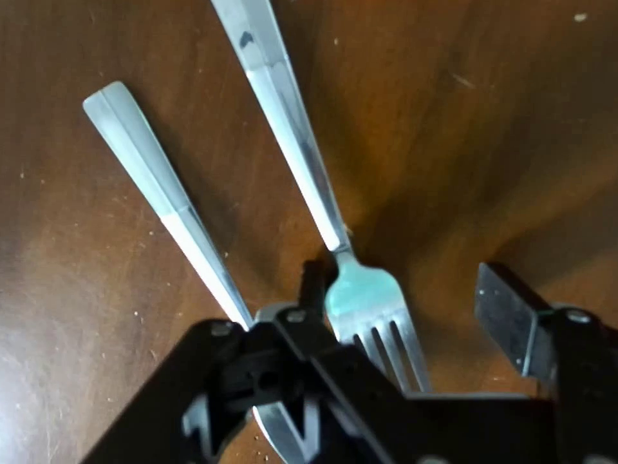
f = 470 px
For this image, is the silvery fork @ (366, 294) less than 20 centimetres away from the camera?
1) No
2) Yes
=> 2
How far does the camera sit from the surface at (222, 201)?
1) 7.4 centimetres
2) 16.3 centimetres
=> 2
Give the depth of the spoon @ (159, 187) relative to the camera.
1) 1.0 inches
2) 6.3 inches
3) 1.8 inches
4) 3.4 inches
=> 2
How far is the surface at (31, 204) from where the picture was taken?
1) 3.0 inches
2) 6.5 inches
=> 2
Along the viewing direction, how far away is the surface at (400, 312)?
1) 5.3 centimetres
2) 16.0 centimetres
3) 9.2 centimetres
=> 2
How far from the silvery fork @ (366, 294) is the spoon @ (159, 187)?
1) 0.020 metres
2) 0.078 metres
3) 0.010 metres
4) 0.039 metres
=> 2
